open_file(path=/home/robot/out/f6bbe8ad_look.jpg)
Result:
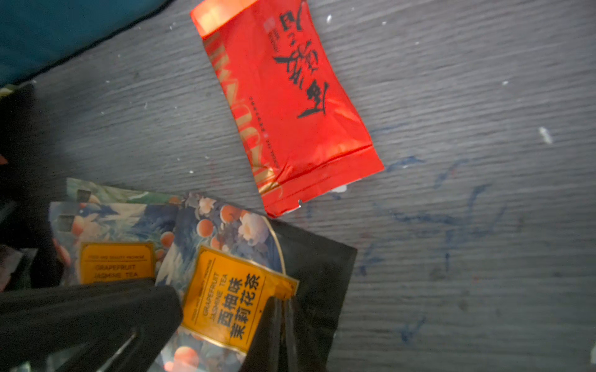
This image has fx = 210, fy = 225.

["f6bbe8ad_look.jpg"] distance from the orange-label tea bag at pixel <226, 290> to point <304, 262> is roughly 1.4 inches
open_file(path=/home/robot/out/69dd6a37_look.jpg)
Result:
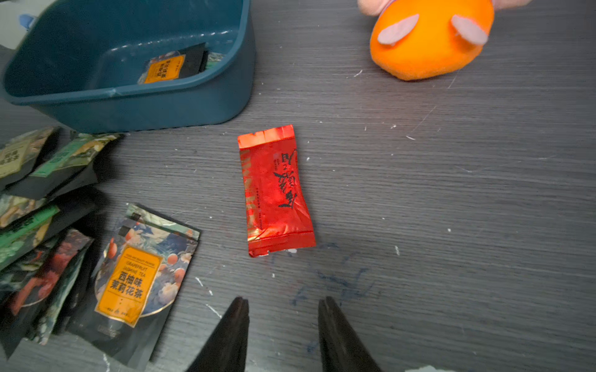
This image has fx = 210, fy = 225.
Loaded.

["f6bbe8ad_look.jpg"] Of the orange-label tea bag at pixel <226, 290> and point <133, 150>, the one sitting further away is point <133, 150>.
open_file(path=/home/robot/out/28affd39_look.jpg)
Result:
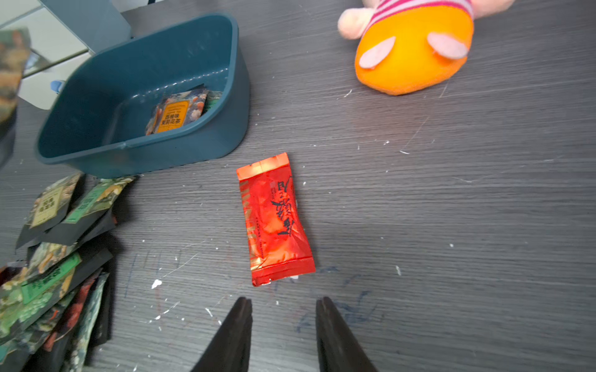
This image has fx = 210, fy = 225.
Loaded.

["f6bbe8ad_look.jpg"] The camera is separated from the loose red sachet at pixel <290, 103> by 3.5 inches.
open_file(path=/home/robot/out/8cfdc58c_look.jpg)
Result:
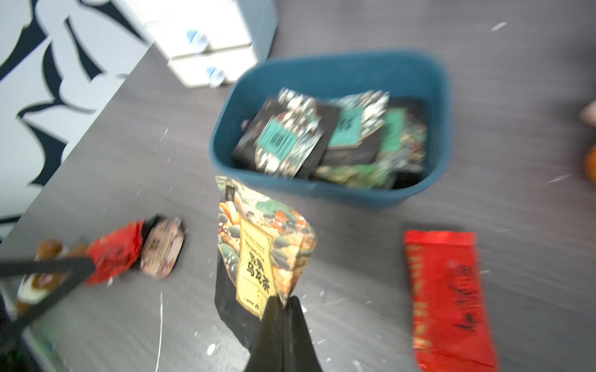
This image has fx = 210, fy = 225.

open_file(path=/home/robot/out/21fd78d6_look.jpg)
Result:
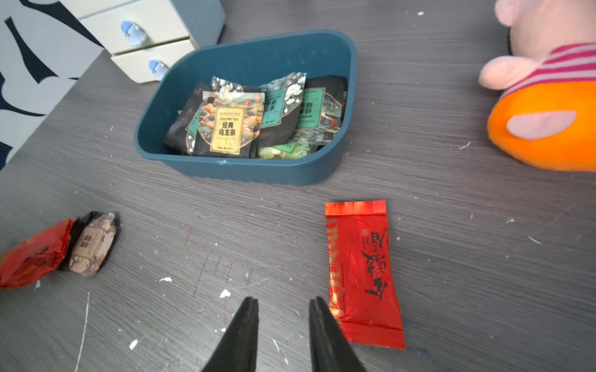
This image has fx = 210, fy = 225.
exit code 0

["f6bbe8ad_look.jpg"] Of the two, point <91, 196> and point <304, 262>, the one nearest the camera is point <304, 262>.
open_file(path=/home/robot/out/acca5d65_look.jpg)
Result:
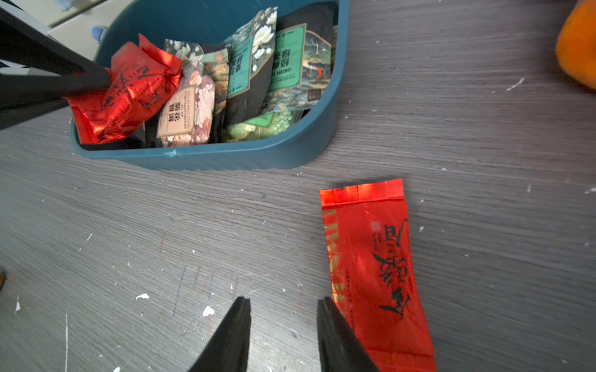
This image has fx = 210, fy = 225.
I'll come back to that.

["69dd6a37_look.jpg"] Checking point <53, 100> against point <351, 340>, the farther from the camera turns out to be point <53, 100>.
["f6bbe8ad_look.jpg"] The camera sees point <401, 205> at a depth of 3.4 inches.
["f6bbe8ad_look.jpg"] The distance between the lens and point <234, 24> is 3.9 inches.
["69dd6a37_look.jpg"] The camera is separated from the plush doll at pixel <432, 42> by 6.4 inches.
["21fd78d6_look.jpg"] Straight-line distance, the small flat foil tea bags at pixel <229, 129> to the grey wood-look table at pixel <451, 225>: 9.2 inches.
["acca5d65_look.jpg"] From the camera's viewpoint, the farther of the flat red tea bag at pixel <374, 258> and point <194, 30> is point <194, 30>.
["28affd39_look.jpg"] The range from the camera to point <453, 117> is 7.5 inches.
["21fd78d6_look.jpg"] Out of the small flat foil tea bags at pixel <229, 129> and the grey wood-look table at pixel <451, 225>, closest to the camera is the grey wood-look table.
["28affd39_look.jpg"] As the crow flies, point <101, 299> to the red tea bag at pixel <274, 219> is 7.4 inches.
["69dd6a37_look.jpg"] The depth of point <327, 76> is 8.9 inches.
